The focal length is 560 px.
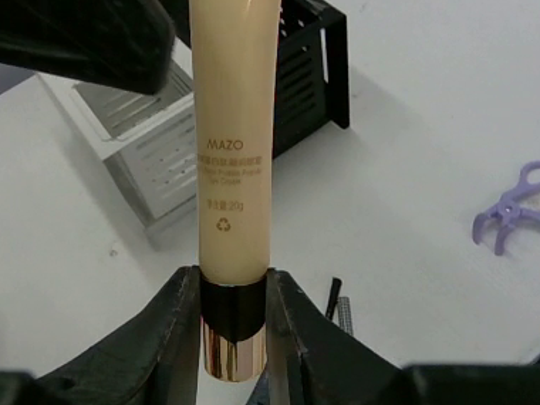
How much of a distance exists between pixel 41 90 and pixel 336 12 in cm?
36.7

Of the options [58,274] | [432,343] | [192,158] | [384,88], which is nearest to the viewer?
[432,343]

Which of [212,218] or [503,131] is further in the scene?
[503,131]

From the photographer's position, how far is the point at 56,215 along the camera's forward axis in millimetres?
519

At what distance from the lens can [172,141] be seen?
415mm

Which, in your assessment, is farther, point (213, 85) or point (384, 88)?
point (384, 88)

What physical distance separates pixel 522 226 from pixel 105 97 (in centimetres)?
34.4

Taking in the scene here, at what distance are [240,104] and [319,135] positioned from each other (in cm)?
40.7

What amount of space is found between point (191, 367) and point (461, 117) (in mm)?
466

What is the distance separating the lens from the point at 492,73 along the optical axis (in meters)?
0.542

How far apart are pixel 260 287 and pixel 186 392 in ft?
0.158

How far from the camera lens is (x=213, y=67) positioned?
125 mm

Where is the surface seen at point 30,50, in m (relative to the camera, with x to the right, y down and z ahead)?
(-0.040, -0.025, 0.090)

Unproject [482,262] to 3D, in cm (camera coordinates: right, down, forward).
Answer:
(16.1, 4.5, 43.7)

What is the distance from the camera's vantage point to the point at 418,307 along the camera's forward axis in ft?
1.389

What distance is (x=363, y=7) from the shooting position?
24.45 inches

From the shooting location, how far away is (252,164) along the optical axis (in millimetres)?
131

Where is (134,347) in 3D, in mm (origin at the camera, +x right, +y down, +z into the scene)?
(-22, 23, 89)

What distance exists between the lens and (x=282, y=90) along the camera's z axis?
0.449 metres

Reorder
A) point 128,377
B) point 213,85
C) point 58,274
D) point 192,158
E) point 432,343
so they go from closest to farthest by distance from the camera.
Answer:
point 128,377 < point 213,85 < point 432,343 < point 192,158 < point 58,274

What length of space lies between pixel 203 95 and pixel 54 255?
414 millimetres

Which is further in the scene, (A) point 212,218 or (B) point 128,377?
(A) point 212,218

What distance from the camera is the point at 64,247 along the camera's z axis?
19.53 inches
